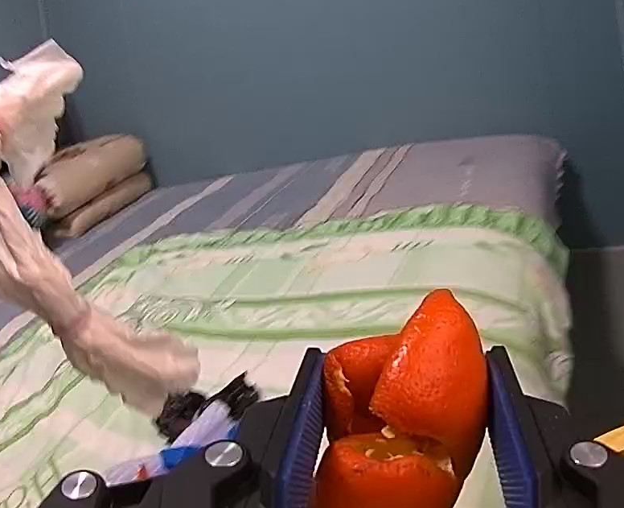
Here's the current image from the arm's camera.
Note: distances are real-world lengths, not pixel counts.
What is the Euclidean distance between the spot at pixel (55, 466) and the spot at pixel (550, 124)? 5.4 feet
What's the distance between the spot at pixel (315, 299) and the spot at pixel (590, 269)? 4.0 feet
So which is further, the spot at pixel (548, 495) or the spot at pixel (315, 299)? the spot at pixel (315, 299)
